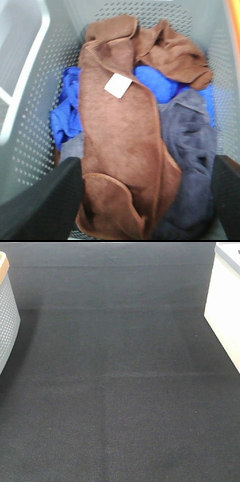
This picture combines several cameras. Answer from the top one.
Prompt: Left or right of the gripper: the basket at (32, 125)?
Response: Left.

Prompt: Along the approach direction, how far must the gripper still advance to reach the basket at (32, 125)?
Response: About 19.6 cm.

